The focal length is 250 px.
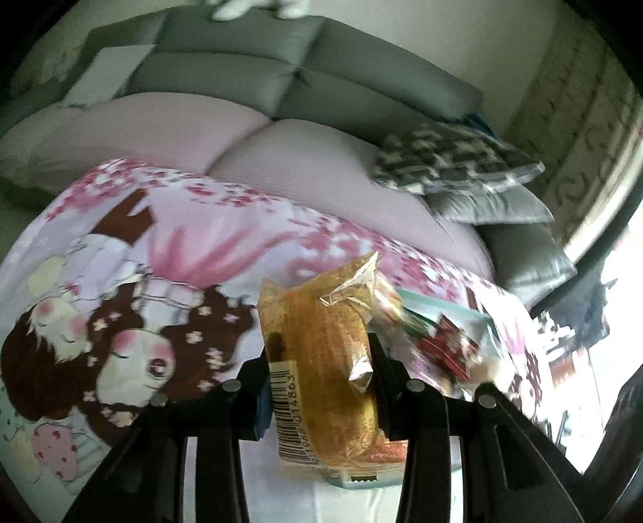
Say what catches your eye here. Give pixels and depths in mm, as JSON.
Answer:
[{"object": "wrapped cake", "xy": [322, 362], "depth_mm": 93}]

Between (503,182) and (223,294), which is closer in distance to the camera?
(223,294)

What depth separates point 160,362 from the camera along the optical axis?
188 mm

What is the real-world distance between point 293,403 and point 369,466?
51mm

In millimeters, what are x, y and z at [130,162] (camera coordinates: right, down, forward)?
(-355, -215, 322)

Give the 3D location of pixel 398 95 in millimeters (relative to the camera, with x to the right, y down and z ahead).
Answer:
(311, -722, 749)

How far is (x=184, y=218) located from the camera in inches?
11.47

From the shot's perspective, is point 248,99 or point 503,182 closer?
point 503,182

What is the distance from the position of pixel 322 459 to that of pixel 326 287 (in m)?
0.076

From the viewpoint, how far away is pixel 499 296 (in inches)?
18.68

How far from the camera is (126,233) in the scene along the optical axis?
237 mm

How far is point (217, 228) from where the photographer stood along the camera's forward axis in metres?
0.305

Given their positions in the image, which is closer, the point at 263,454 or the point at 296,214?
the point at 263,454

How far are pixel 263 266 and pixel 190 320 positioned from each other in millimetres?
112

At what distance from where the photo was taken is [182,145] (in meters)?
0.442

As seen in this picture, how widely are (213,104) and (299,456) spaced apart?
0.919 metres

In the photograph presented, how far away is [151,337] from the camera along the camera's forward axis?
19.6 cm

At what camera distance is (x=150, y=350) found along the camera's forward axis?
190 millimetres
